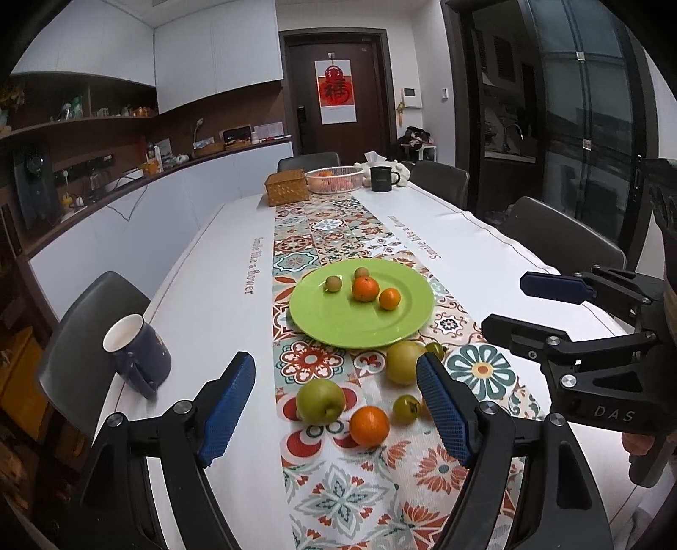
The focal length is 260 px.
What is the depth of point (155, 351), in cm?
28.5
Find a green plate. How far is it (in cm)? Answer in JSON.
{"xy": [339, 326], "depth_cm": 35.9}
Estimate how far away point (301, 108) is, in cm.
195.2
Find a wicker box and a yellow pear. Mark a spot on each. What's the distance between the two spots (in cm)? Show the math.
Wicker box: at (287, 192), depth ≈ 92.3 cm
Yellow pear: at (405, 362), depth ≈ 25.4 cm
Difference in the image plane ≈ 50.2 cm
Depth difference = 92.3 - 25.4 = 66.9 cm
Total distance = √(difference in the image plane² + depth difference²) = √(50.2² + 66.9²) = 83.6 cm
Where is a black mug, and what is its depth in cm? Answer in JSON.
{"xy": [382, 179], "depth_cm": 93.5}
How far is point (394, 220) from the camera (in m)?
0.696
